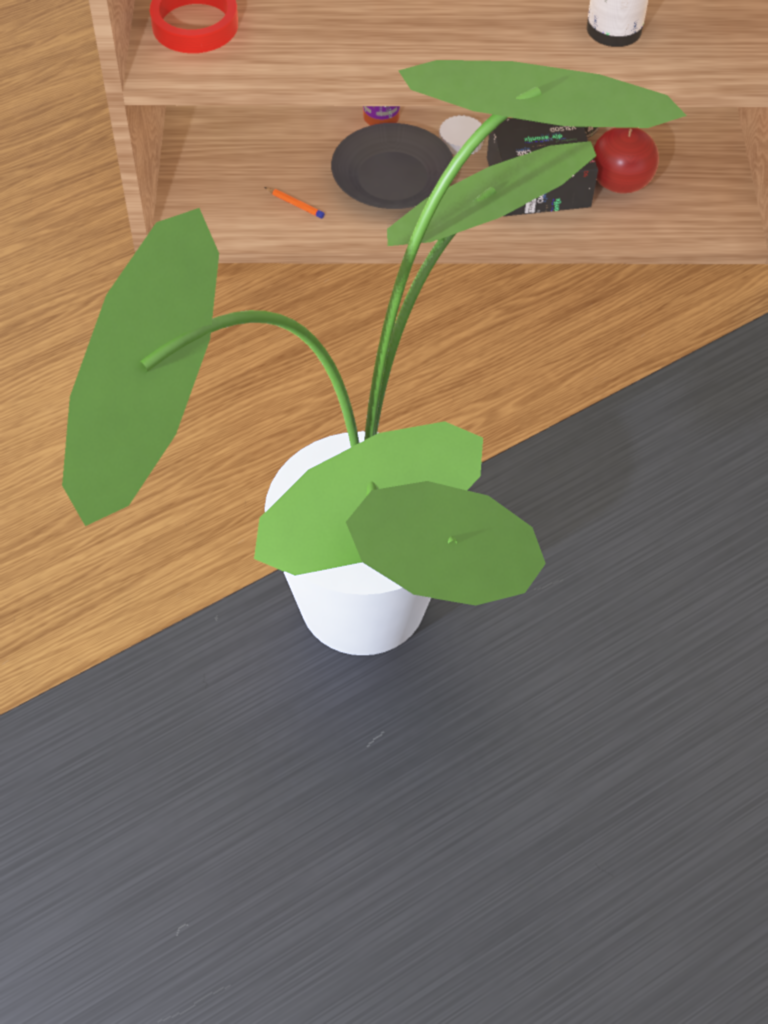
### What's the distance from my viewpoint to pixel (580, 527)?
702 mm.

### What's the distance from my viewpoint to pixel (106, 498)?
428 mm.

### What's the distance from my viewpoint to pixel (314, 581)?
596 mm.

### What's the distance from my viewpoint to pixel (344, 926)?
592 mm.

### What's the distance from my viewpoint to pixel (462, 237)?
1786 mm.

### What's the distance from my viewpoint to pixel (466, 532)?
521 mm.

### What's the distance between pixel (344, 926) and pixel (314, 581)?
140 mm.

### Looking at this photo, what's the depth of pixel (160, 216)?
1799 mm.

